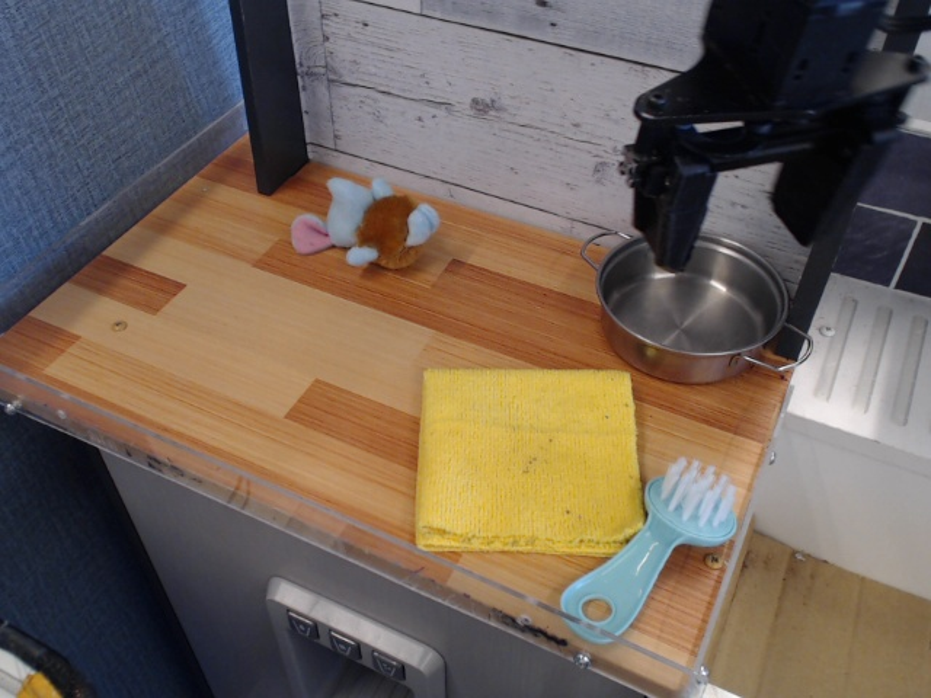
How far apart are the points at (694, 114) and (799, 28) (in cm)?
3.6
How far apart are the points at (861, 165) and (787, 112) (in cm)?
4.5
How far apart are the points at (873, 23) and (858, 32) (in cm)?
0.4
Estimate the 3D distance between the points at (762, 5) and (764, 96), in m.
0.026
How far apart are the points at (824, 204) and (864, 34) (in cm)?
7.1
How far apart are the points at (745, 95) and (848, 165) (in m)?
0.050
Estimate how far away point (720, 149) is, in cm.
28.3
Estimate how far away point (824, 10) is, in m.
0.241
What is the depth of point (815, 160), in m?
0.315
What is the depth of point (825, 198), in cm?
31.0
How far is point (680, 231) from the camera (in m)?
0.294
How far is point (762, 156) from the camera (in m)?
0.291
